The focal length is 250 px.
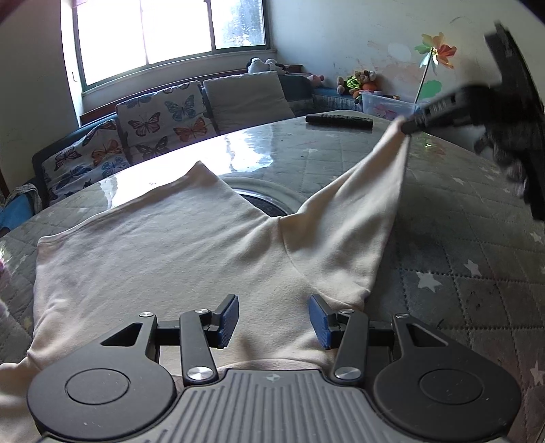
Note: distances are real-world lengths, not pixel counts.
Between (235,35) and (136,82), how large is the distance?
119.3 centimetres

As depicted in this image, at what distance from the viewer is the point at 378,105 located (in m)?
1.361

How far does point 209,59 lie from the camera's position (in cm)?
202.0

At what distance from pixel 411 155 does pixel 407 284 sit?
1.019ft

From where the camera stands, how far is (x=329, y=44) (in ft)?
5.525

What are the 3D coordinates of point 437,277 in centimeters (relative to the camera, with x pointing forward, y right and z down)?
(18.6, 14.0, 3.2)

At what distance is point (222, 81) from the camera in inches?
60.41

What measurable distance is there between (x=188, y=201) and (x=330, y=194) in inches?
7.05

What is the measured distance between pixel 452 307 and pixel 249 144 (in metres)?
0.433

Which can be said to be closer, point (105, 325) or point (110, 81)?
point (105, 325)

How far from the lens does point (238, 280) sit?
20.5 cm

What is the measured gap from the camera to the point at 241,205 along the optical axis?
29.1cm

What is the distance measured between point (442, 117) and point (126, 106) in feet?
5.729

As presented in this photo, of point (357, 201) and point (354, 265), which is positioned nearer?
point (354, 265)

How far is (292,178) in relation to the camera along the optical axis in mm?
340

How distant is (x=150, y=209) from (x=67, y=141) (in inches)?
64.12

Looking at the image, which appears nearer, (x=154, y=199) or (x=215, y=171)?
(x=154, y=199)

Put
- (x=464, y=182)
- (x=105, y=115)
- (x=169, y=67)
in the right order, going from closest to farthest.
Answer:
(x=464, y=182)
(x=105, y=115)
(x=169, y=67)

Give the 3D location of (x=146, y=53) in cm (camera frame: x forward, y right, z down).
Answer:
(174.0, -125.2, -182.4)

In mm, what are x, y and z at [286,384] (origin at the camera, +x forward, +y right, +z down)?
(57, 3, 36)

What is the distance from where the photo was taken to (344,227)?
0.751ft

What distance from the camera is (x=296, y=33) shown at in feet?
6.251

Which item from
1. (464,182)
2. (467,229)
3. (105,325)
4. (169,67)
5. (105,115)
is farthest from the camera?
(169,67)
